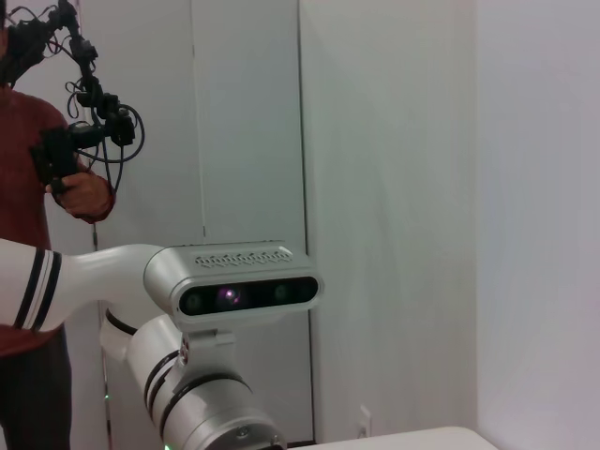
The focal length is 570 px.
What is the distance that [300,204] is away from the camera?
2325 mm

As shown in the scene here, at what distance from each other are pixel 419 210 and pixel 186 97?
1.194 meters

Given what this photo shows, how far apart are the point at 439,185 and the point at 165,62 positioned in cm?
131.9

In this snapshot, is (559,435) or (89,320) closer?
(559,435)

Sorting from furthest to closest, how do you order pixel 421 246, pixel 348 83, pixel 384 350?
1. pixel 348 83
2. pixel 384 350
3. pixel 421 246

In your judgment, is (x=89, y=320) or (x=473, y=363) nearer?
(x=473, y=363)

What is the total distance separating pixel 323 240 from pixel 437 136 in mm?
905

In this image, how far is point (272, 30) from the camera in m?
2.191

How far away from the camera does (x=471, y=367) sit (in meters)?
1.123

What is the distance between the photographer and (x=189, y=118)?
2175 millimetres

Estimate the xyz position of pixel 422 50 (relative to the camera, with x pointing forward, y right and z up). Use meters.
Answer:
(1.291, 0.262, 0.399)

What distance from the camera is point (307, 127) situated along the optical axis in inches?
86.90

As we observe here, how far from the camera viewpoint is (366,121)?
5.345ft

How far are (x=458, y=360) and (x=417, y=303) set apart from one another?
206 millimetres

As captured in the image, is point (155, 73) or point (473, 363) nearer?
point (473, 363)

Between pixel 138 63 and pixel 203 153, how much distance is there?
399 millimetres

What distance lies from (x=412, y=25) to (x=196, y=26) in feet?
3.538

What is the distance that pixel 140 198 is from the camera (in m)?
2.133

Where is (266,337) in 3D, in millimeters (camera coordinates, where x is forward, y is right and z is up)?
(2304, -161, -449)

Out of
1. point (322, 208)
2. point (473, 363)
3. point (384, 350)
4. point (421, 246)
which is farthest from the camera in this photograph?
point (322, 208)

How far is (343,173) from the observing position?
6.028 feet

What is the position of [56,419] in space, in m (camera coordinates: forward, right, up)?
(1.315, -0.572, -0.443)

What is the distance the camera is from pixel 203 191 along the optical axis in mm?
2206
